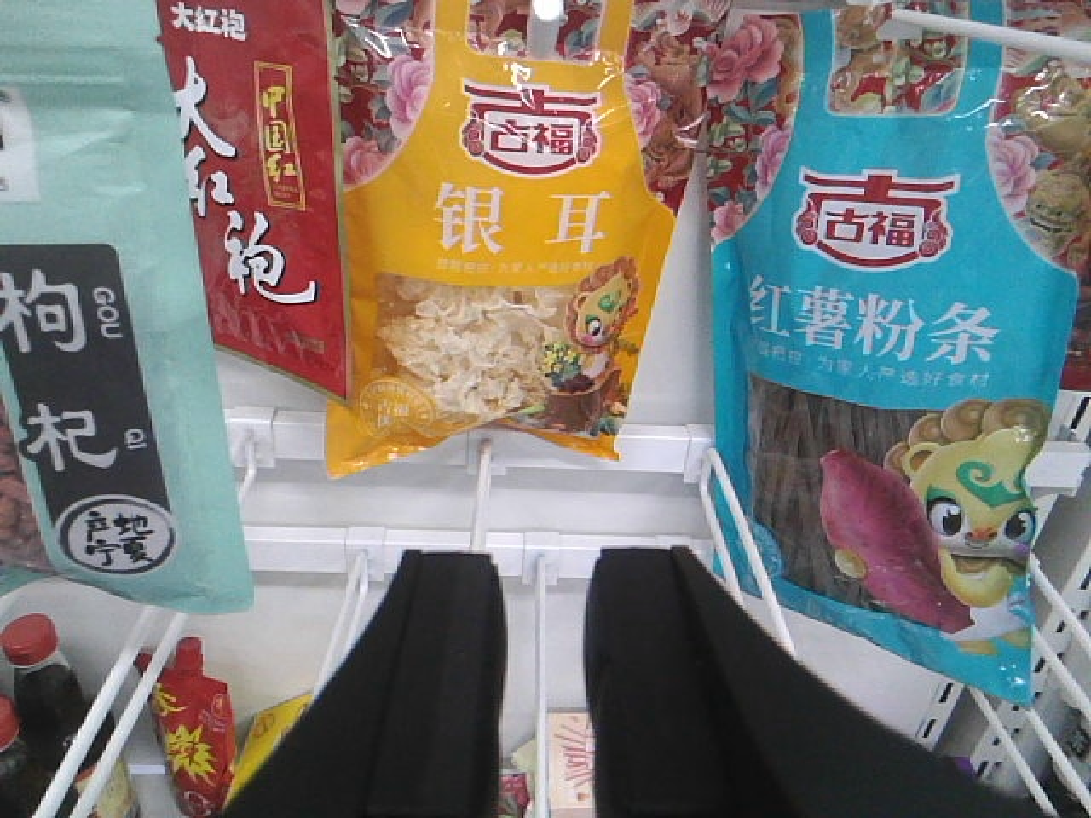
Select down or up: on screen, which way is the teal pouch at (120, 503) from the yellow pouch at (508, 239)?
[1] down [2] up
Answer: [1] down
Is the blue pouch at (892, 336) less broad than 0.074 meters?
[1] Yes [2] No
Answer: [2] No
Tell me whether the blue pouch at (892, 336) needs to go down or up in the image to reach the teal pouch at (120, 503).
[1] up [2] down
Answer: [2] down
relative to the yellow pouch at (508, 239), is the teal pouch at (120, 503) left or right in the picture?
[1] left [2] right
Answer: [1] left
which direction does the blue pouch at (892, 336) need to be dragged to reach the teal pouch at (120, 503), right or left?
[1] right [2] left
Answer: [2] left
